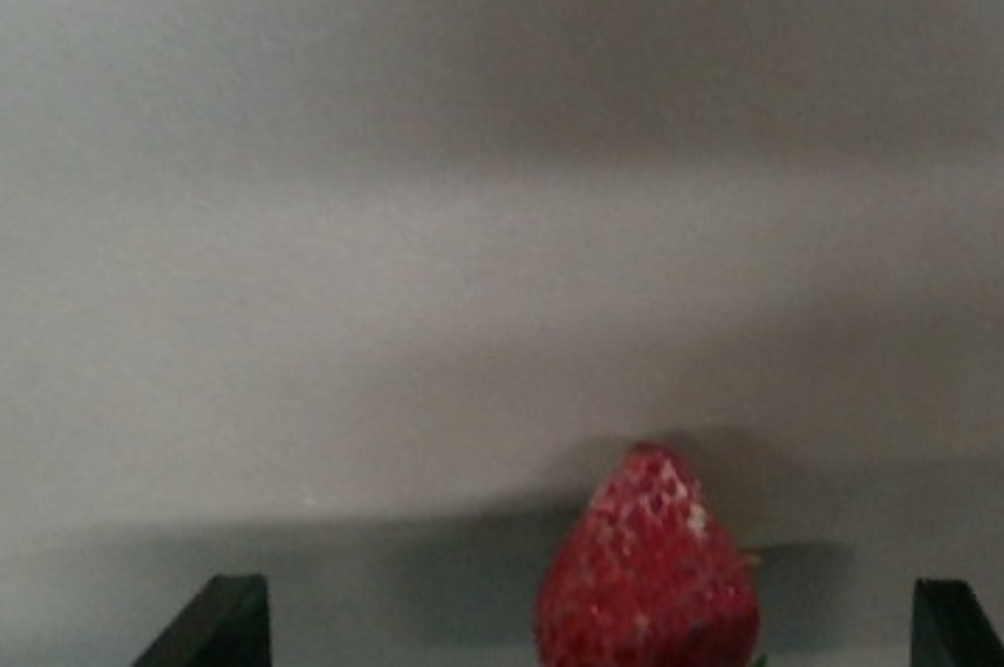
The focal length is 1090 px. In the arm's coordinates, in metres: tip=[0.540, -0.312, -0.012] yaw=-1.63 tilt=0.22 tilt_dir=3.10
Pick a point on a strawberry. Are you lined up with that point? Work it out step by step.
Strawberry: at (643, 606)
Going straight down, the gripper lands at: (593, 602)
Offset right in the image ≈ 0.008 m
Offset up in the image ≈ 0.021 m
Image right, in the arm's axes = (cos(yaw), sin(yaw)) = (cos(-1.63), sin(-1.63)) = (-0.059, -0.998)
Image up, in the arm's axes = (-sin(yaw), cos(yaw)) = (0.998, -0.059)
Move = offset right × image right + offset up × image up = 0.008 × (-0.059, -0.998) + 0.021 × (0.998, -0.059) = (0.020, -0.009) m
Target = tip + move = (0.540, -0.312) + (0.020, -0.009) = (0.560, -0.321) m
Distance to move = √(0.020² + (-0.009)²) = 0.022 m
Lined up (within 0.02 m)? 0.022 ≥ 0.02, so no
